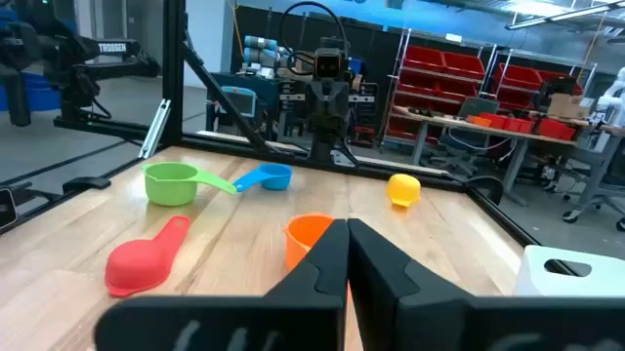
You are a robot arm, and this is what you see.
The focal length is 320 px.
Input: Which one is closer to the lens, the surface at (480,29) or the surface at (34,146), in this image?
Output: The surface at (34,146).
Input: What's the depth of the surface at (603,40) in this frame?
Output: 413 centimetres.
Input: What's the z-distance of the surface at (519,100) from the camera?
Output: Roughly 411 centimetres from the viewpoint.
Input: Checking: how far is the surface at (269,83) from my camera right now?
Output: Roughly 261 centimetres from the viewpoint.
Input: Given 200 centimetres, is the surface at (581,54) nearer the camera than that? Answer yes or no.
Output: no
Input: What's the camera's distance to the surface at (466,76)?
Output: Looks like 397 centimetres.
